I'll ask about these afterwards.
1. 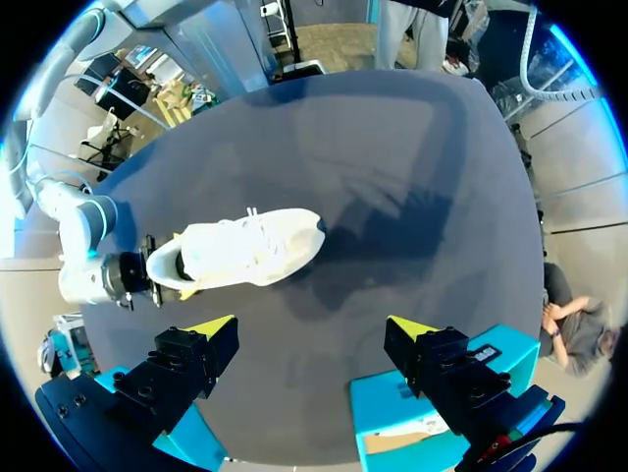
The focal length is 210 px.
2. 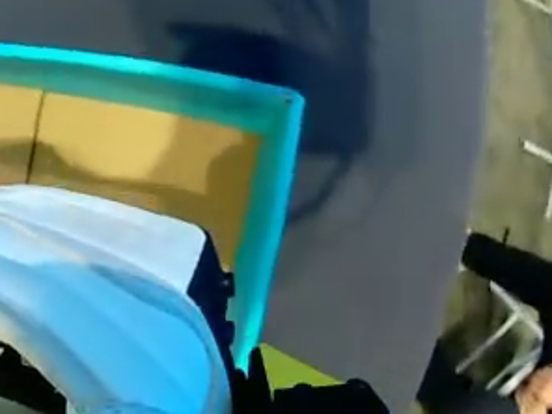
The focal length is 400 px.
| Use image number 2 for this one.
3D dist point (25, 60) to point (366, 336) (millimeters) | 392 |
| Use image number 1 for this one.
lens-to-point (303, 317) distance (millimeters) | 341 |
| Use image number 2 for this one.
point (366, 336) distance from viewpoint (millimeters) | 392 |
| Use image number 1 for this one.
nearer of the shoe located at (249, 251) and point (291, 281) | shoe located at (249, 251) |
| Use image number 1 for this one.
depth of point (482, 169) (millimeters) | 324 |
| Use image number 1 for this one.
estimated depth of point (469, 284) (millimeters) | 316 |
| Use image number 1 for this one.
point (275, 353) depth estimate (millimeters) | 341 |
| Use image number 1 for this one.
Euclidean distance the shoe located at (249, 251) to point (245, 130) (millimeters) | 270 |
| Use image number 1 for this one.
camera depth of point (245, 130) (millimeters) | 370 |
